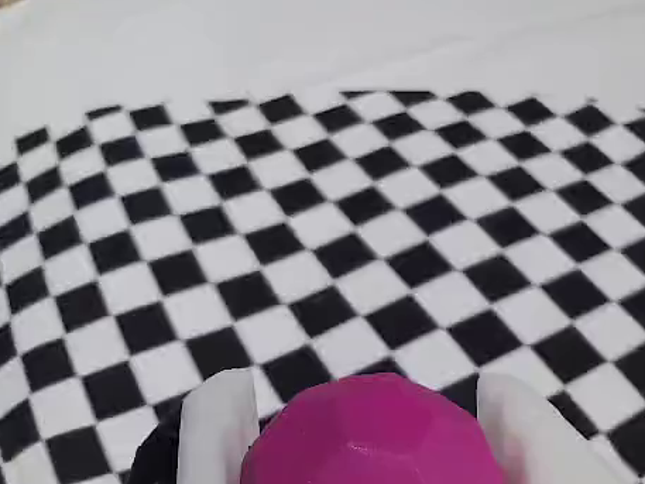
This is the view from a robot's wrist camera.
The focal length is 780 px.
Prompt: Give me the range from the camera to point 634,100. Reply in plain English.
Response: In this image, the depth of point 634,100 is roughly 34.9 centimetres.

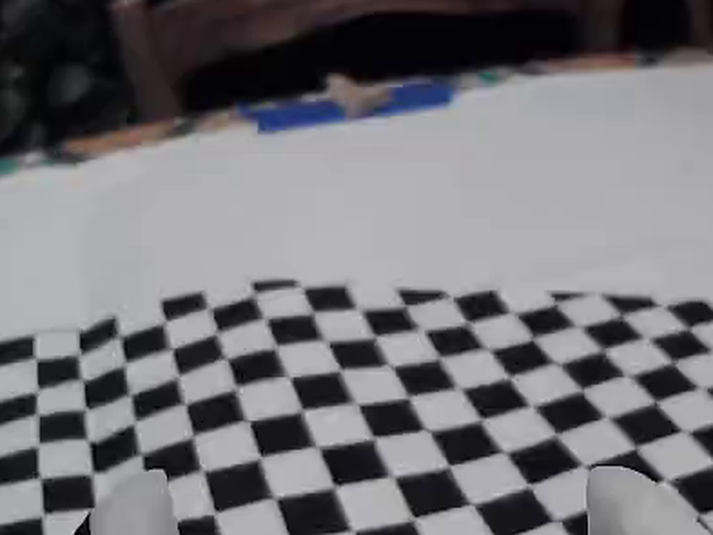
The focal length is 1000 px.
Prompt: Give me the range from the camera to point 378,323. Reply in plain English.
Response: In this image, the depth of point 378,323 is roughly 40.4 centimetres.

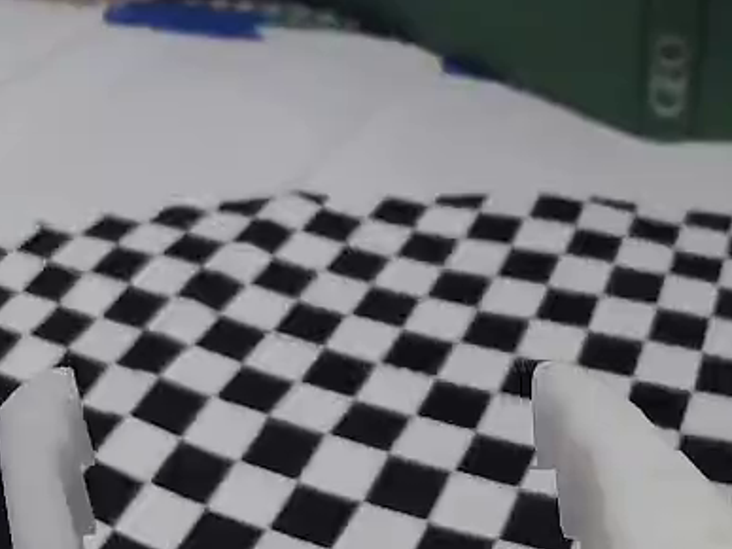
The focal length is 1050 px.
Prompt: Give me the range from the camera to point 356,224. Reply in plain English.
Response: In this image, the depth of point 356,224 is roughly 40.6 centimetres.

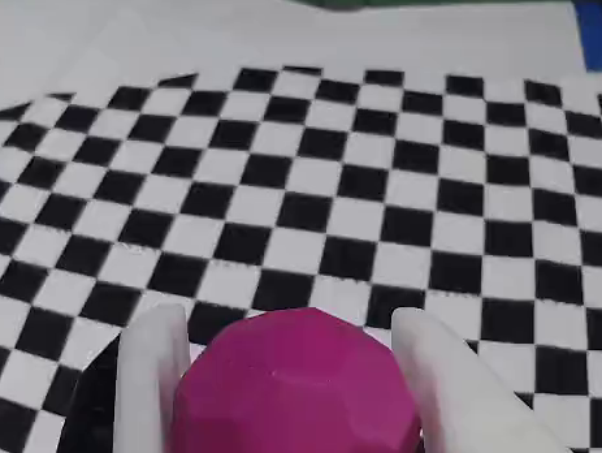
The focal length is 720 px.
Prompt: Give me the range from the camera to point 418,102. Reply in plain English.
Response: In this image, the depth of point 418,102 is roughly 32.8 centimetres.

